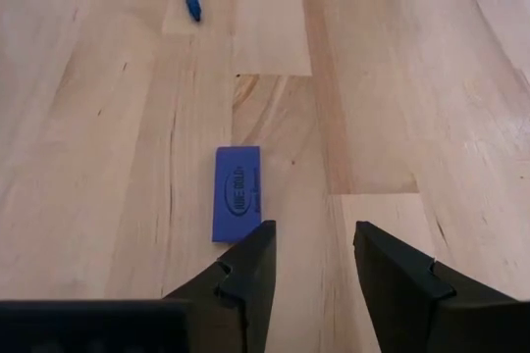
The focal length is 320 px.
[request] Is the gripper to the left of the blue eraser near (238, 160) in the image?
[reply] No
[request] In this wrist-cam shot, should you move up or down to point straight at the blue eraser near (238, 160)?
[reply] Up
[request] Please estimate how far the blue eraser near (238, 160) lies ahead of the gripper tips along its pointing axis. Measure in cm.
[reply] Around 4.7 cm
